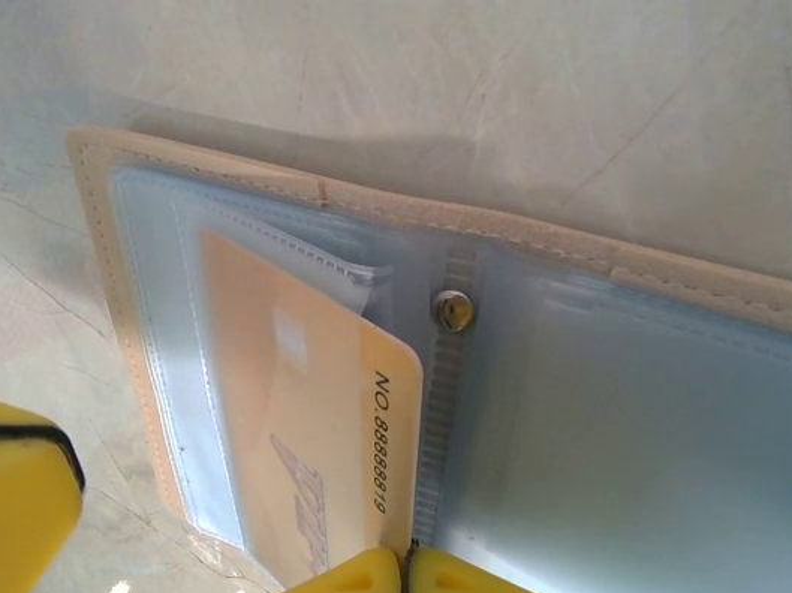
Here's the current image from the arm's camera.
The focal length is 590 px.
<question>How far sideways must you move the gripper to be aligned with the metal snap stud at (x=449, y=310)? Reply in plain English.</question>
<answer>Maybe 0.7 centimeters to the right.</answer>
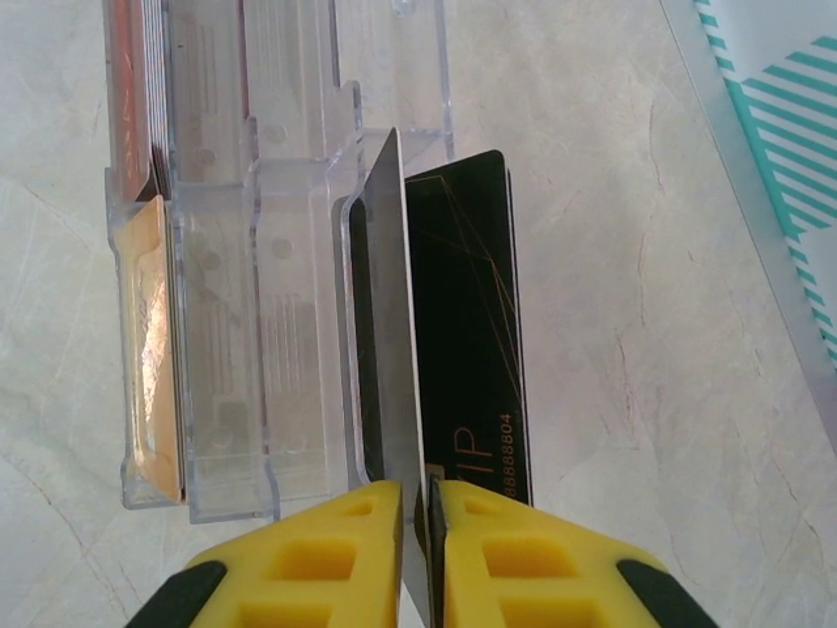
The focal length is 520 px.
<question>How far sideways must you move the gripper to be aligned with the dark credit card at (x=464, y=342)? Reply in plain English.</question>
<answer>Maybe 1.0 centimeters to the right.</answer>
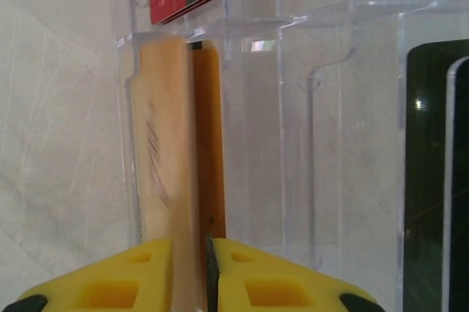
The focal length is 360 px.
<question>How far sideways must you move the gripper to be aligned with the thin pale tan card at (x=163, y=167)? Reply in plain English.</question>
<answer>Maybe 0.8 centimeters to the left.</answer>
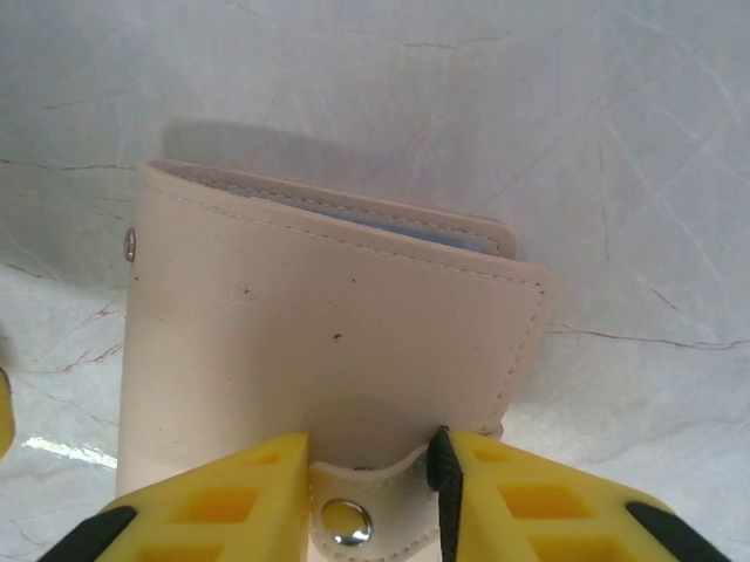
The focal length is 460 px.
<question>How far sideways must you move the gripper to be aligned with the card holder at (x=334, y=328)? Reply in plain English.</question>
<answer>Maybe 0.8 centimeters to the left.</answer>
